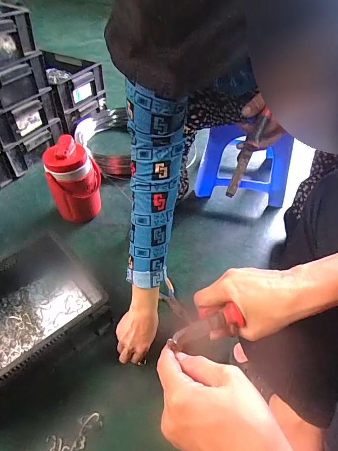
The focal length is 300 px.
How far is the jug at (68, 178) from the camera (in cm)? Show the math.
Edges: (60, 136), (93, 219)
True size ≈ 24.8 cm
Size in pixels = √((93 − 60)² + (219 − 136)²) = 89 px
Depth = focal length × true size / size in pixels = 300 × 24.8 / 89 = 83.6 cm
